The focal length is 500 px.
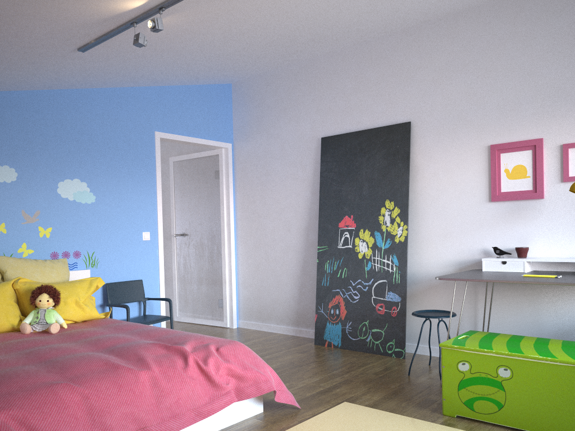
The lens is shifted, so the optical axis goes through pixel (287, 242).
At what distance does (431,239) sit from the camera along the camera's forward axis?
4214mm

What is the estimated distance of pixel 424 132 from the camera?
4.22 metres

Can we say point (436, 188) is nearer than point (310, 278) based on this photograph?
Yes

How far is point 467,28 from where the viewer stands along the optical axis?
13.0 ft

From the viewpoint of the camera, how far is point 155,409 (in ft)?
7.83

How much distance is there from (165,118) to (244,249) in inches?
65.3

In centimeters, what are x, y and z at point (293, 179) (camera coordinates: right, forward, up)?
(6, 519, 66)

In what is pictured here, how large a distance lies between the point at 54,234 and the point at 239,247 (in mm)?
2100

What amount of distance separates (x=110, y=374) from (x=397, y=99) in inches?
130

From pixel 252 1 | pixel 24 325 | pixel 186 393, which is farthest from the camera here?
pixel 24 325

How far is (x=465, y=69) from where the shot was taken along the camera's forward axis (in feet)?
13.1

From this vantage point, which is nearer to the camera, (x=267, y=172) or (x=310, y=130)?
(x=310, y=130)

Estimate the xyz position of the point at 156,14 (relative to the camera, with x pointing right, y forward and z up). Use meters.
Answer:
(-0.68, 2.58, 1.19)

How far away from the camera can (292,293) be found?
5245mm

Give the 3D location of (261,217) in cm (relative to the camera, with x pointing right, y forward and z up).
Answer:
(-29, 551, 28)

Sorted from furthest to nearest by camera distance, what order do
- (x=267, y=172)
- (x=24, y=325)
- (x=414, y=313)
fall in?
(x=267, y=172) > (x=414, y=313) > (x=24, y=325)

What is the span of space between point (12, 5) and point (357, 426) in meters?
2.65

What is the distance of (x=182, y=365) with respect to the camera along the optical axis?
2622mm

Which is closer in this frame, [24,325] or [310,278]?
[24,325]

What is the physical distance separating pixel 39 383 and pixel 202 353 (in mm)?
835

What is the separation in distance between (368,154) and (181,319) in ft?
10.5

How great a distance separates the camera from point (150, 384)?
2.44m

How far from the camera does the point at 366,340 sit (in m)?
4.41
